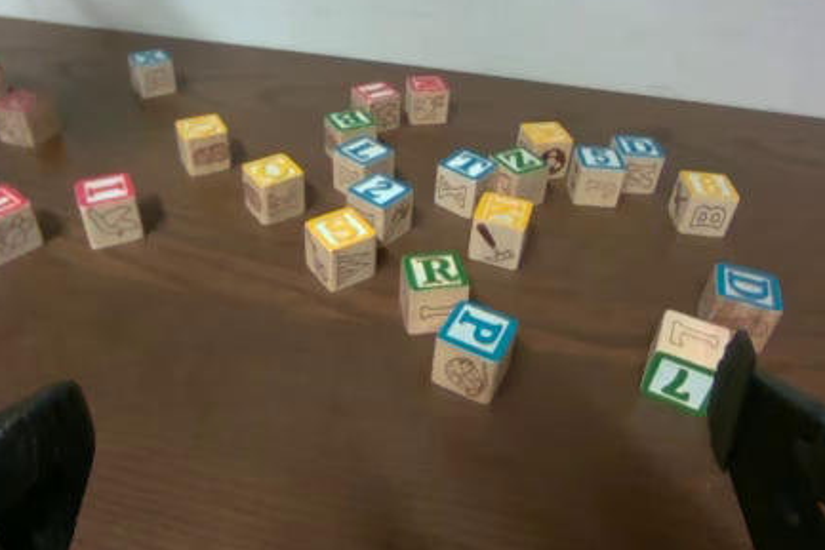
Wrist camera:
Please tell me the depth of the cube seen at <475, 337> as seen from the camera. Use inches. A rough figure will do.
11 inches.

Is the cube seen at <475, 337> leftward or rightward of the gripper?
Right.

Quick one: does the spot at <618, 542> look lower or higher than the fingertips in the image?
In the image, the spot at <618, 542> appears lower than the fingertips.

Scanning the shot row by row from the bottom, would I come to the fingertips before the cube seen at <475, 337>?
Yes.

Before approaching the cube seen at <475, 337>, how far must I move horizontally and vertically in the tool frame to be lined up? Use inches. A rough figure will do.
1 inch to the right and 4 inches down.

